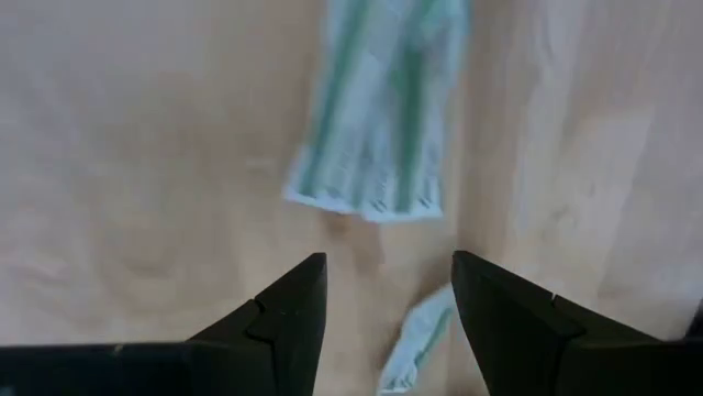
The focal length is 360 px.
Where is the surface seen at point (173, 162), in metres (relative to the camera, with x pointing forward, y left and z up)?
(0.118, 0.061, 0.013)

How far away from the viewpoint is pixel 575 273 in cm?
19.7

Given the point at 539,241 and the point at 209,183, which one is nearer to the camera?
the point at 209,183

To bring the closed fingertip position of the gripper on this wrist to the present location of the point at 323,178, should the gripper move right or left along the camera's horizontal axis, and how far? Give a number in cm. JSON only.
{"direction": "left", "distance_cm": 2.2}

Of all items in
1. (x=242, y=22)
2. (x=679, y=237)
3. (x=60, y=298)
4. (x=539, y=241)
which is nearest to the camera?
(x=242, y=22)

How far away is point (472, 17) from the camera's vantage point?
11.9cm

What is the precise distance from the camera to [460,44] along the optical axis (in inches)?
4.77

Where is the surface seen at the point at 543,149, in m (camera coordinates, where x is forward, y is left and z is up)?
(0.152, -0.081, 0.023)

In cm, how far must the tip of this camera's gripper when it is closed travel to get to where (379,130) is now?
4.8

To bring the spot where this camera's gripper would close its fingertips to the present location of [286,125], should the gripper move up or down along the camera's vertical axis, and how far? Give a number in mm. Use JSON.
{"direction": "up", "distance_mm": 45}

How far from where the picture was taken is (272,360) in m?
0.059

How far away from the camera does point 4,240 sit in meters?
0.116

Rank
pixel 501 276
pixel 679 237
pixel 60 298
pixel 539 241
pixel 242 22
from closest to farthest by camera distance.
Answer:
1. pixel 501 276
2. pixel 242 22
3. pixel 60 298
4. pixel 539 241
5. pixel 679 237

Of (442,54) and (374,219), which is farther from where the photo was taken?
(374,219)

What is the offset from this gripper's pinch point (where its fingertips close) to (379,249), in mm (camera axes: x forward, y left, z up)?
(46, -1, -2)

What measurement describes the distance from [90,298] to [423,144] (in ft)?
0.455

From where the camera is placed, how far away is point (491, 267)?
91 mm

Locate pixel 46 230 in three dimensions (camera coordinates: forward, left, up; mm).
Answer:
(118, 103, -10)

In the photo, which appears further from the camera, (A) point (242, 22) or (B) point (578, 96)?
(B) point (578, 96)

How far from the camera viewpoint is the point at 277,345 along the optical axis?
61 millimetres

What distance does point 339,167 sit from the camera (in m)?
0.130

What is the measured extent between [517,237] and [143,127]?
0.164 meters

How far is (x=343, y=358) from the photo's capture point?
182mm

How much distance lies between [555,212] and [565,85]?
0.062 metres

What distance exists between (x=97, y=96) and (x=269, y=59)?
52 millimetres

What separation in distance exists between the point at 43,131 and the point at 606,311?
293mm

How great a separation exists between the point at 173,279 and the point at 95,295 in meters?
0.028
